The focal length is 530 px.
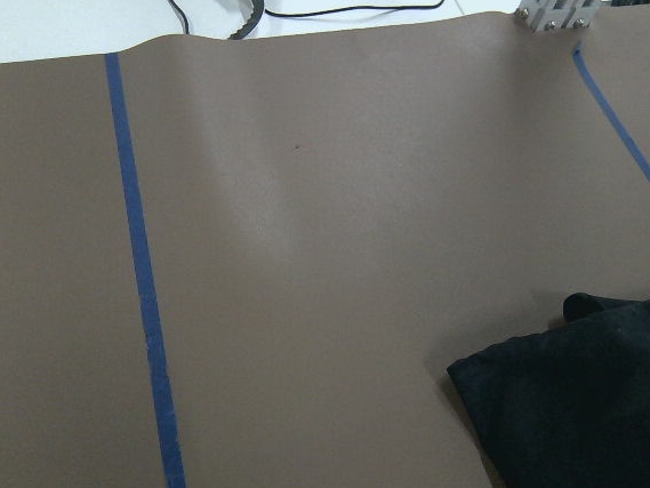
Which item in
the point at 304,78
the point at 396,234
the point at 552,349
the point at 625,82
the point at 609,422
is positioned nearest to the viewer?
the point at 609,422

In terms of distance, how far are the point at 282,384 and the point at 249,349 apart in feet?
0.10

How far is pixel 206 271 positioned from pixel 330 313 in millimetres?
84

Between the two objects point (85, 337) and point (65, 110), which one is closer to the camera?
point (85, 337)

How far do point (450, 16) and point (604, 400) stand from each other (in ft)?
1.69

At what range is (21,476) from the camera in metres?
0.28

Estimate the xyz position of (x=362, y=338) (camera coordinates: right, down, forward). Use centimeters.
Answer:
(2.4, 6.0, 33.4)

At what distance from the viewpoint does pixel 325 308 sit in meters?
0.34

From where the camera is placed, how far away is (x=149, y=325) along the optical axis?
1.057 feet

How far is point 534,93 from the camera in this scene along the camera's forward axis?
45.8 cm

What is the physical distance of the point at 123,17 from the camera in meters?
0.59

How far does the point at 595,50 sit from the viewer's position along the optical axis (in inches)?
19.45

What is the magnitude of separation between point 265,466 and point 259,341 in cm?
7.2

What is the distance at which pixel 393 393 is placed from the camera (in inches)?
12.56

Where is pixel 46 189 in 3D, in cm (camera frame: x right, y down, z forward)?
(-18.5, -3.6, 35.9)

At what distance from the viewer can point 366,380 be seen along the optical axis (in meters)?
0.32

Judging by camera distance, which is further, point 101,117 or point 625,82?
point 625,82

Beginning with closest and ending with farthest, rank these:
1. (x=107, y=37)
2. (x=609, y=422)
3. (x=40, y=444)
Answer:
(x=40, y=444) → (x=609, y=422) → (x=107, y=37)

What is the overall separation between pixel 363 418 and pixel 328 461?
0.103 ft

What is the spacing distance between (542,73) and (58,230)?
411 millimetres

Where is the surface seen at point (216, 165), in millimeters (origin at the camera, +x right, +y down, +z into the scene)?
(-78, -56, 383)

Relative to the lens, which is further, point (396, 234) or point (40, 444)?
point (396, 234)

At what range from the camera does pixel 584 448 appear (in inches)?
12.11
